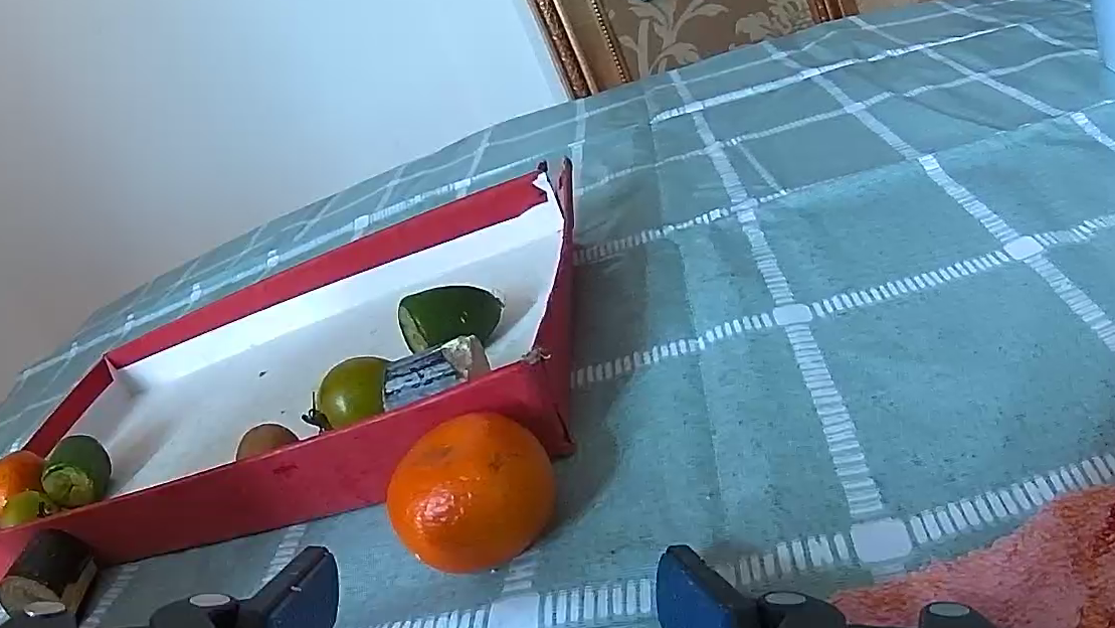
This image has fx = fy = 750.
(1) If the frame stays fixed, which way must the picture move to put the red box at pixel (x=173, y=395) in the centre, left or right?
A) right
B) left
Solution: A)
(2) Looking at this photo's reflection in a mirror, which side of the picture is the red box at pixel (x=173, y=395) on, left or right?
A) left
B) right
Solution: B)
